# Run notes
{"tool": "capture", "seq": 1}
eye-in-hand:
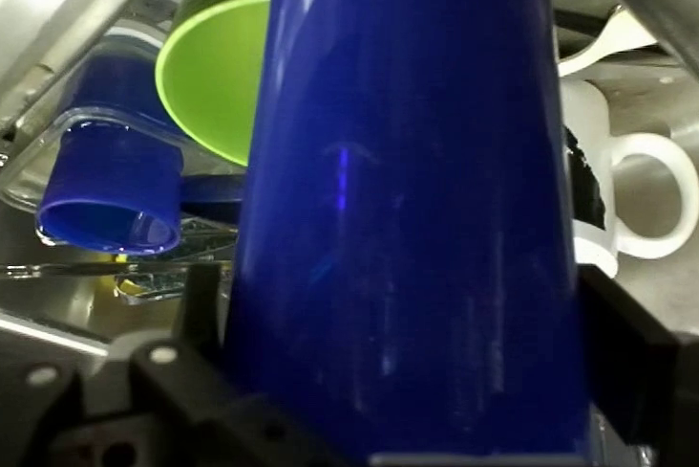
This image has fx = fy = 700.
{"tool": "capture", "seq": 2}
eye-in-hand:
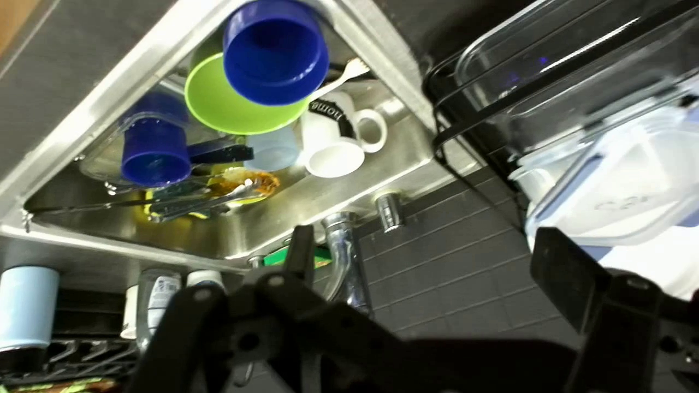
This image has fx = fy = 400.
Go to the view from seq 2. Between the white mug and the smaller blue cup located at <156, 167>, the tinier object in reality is the smaller blue cup.
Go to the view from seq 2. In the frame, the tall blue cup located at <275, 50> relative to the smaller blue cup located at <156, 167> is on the right.
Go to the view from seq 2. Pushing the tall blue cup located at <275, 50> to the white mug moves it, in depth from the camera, farther
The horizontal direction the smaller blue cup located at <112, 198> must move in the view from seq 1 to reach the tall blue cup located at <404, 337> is right.
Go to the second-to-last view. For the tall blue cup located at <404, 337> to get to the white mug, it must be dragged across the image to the right.
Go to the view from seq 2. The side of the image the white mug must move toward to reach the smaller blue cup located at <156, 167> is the left.
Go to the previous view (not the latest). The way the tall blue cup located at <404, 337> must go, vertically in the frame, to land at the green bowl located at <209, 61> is up.
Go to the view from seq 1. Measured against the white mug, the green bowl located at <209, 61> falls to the left in the image.
